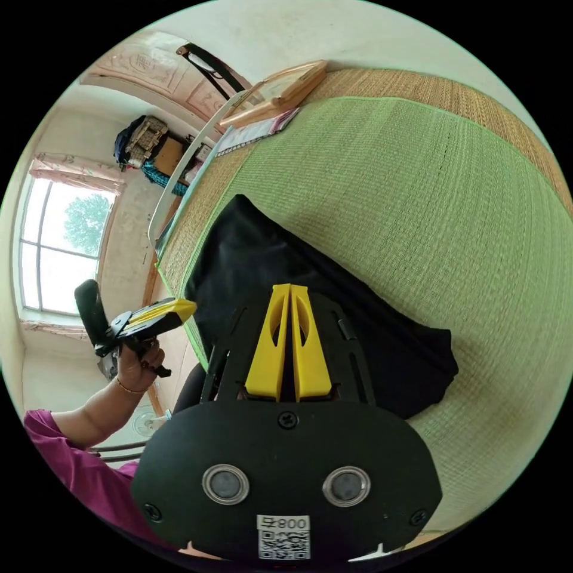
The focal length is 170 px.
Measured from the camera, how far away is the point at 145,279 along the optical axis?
9.816 ft

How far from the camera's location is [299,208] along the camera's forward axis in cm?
33.4

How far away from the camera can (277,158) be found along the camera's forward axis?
39.7cm

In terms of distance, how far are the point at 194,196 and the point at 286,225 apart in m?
0.650

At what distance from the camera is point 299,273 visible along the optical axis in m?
0.271

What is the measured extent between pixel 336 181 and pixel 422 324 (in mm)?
306

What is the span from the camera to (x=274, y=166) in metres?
0.396

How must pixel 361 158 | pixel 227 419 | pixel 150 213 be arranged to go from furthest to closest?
pixel 150 213 → pixel 361 158 → pixel 227 419

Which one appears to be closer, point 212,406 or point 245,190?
point 212,406

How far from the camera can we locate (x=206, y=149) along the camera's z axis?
1.701 metres

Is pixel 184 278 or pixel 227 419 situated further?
pixel 184 278

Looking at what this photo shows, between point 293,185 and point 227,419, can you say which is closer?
point 227,419

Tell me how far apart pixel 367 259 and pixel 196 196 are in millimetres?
812

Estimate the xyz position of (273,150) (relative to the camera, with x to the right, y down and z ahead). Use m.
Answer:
(-0.048, -0.440, 0.412)

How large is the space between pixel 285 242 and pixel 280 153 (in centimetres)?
33.6

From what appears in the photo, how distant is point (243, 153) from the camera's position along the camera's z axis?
19.88 inches

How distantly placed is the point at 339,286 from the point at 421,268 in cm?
13.1

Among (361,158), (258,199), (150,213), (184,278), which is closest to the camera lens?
(361,158)

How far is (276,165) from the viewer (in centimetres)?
39.3

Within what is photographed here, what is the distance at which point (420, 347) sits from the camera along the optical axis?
0.592ft

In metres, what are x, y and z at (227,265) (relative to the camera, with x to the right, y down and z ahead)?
(-0.134, -0.057, 0.350)

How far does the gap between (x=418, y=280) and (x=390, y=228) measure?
95 millimetres

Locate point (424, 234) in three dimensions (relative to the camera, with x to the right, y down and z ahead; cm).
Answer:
(21.1, -9.0, 20.4)
